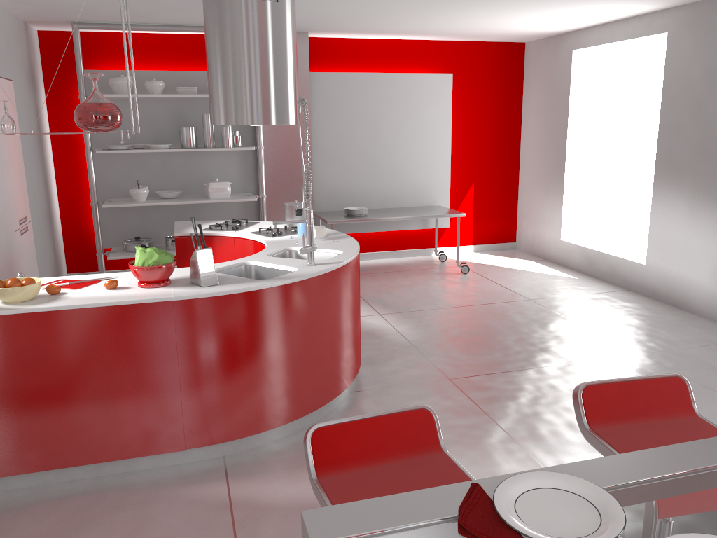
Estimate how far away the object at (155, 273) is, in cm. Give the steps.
Edge pixels: (128, 267), (175, 266)
True size ≈ 23.2 cm
Size in pixels = √((175 - 128)² + (267 - 266)²) = 47 px
Focal length ≈ 620 px
Distance = focal length × true size / size in pixels = 620 × 23.2 / 47 = 306.0 cm
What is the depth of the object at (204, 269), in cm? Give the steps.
Edge pixels: (204, 248), (204, 286)
True size ≈ 19.3 cm
Size in pixels = 286 - 248 = 38 px
Distance = focal length × true size / size in pixels = 620 × 19.3 / 38 = 314.9 cm
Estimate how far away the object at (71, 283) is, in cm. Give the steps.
Edge pixels: (42, 284), (94, 284)
True size ≈ 26.5 cm
Size in pixels = 94 - 42 = 52 px
Distance = focal length × true size / size in pixels = 620 × 26.5 / 52 = 316.0 cm
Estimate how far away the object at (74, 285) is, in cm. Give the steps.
Edge pixels: (42, 284), (93, 284)
True size ≈ 25.8 cm
Size in pixels = 93 - 42 = 51 px
Distance = focal length × true size / size in pixels = 620 × 25.8 / 51 = 313.6 cm
